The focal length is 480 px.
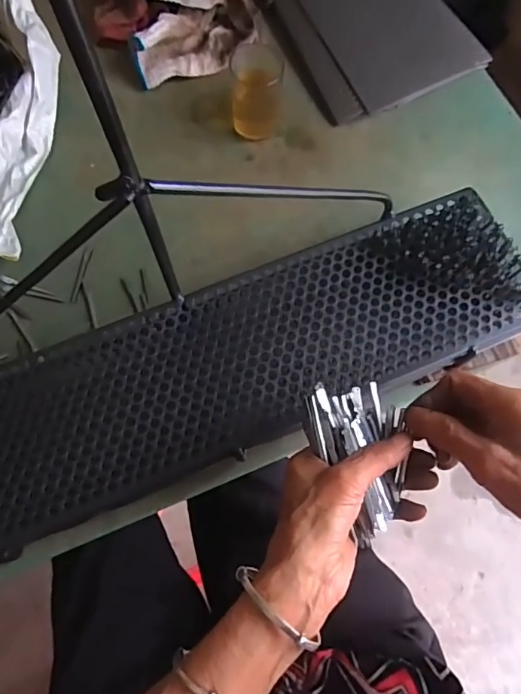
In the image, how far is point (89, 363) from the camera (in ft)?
1.360

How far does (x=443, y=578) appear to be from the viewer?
985mm

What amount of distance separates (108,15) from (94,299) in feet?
1.231

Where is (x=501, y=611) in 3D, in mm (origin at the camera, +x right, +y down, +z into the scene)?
(480, 526, 953)

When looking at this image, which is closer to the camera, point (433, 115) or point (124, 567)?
point (124, 567)

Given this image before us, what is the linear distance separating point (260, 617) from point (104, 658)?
27.0 cm

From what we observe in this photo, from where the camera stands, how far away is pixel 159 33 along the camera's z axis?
1.818ft

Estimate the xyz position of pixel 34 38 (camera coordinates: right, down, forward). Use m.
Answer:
(-0.251, -0.343, 0.533)

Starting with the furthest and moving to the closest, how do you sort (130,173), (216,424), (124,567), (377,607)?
(124,567)
(377,607)
(216,424)
(130,173)

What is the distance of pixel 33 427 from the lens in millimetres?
401

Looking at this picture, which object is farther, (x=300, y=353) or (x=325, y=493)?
(x=300, y=353)

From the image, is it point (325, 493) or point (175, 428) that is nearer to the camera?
point (325, 493)

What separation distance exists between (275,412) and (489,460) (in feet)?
0.555

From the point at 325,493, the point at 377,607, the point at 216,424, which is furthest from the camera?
the point at 377,607

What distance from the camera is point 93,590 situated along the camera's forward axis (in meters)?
0.465

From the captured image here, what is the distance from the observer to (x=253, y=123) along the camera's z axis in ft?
1.839

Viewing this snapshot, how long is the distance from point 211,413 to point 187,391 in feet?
0.095

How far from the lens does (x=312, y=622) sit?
0.926 feet

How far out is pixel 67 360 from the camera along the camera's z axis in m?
0.418

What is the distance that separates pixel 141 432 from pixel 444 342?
27.2cm

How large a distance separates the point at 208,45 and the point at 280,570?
1.976ft

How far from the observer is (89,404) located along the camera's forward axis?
1.332ft

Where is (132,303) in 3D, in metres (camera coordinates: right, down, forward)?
(-0.135, -0.046, 0.505)
